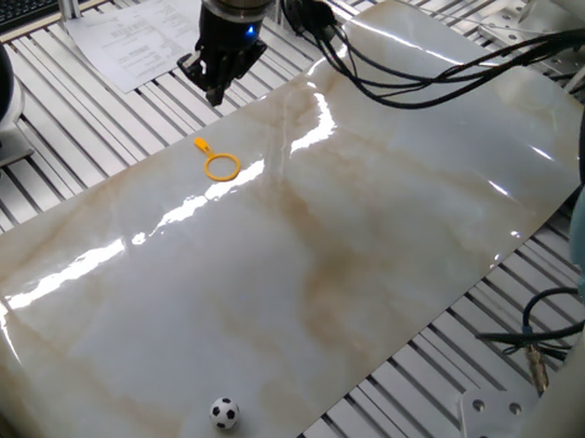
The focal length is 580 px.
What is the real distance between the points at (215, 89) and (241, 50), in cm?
7.5
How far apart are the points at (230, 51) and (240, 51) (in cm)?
1.3
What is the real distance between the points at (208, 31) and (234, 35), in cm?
3.3
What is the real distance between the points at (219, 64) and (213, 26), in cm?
6.2
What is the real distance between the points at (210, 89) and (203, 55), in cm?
7.6
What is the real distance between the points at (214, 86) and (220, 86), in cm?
1.7
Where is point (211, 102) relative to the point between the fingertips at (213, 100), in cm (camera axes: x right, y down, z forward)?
-0.1, 0.5, -0.8
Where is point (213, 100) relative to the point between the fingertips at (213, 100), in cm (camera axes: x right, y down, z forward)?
0.1, 0.3, -1.3
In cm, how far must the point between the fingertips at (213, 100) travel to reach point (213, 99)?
1.5
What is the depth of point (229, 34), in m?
0.666
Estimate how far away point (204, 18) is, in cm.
67.2
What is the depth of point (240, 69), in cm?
76.8
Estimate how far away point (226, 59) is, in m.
0.718
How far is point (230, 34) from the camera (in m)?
0.666
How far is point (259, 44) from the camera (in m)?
0.754
